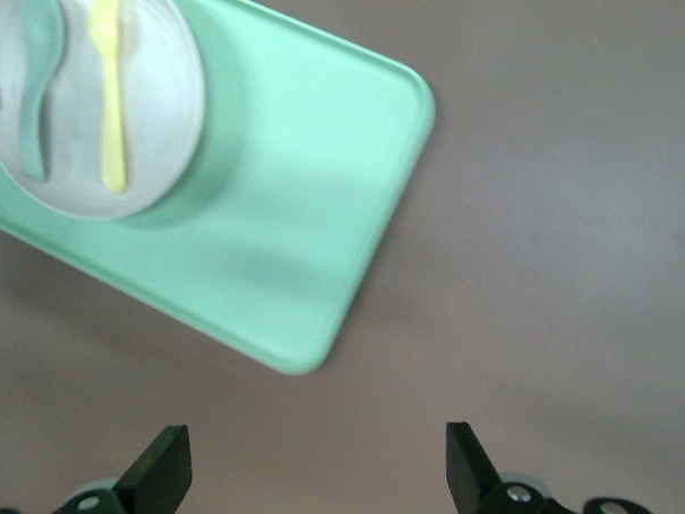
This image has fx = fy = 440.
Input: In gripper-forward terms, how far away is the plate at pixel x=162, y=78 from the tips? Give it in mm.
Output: 223 mm
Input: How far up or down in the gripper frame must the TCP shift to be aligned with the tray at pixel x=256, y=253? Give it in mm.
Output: up 52 mm
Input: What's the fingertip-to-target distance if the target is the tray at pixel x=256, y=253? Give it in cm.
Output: 23 cm
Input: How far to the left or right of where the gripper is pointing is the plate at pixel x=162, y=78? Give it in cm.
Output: left 14 cm
